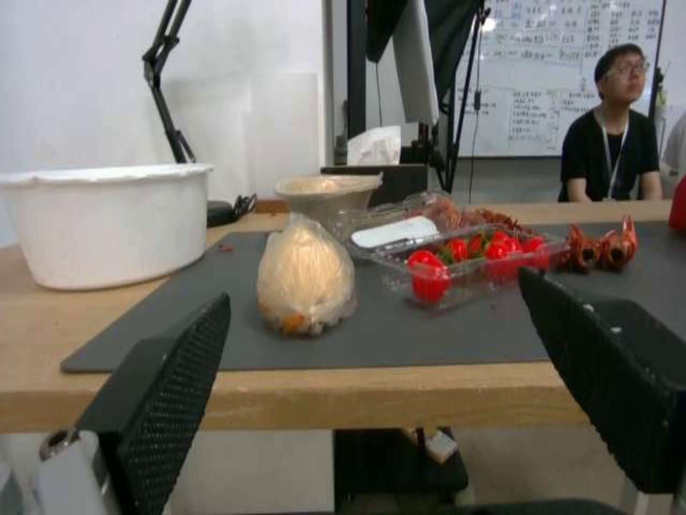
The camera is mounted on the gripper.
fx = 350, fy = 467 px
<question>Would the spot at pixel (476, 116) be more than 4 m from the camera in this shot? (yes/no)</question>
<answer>No</answer>
